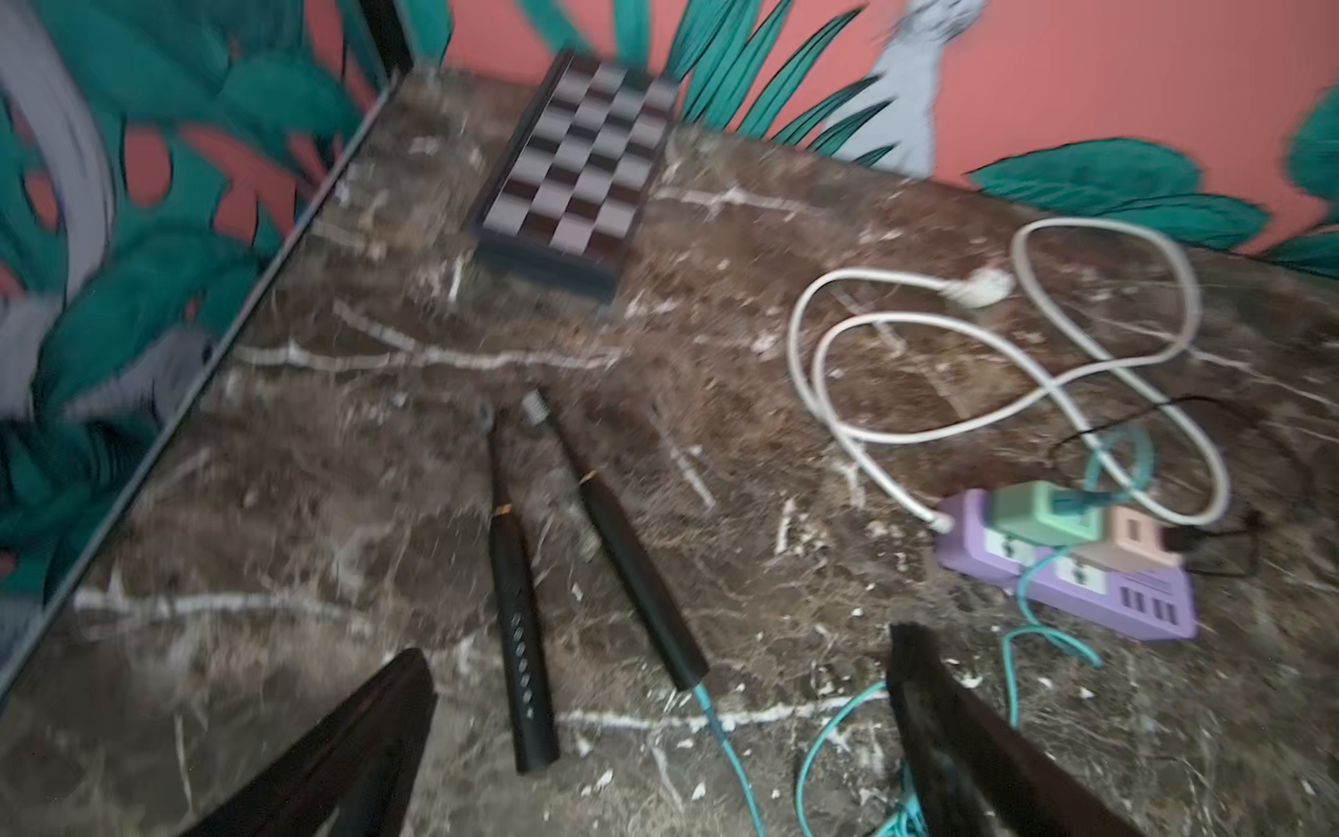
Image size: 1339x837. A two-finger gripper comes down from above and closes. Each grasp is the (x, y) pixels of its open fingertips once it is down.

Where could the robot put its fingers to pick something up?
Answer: [[515, 425], [563, 400]]

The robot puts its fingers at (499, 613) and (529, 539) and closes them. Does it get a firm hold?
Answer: No

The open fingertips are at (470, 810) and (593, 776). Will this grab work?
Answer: No

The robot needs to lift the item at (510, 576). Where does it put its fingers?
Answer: [[478, 585], [550, 565]]

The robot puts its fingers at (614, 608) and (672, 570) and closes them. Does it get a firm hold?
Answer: Yes

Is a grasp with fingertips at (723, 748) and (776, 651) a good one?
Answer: No

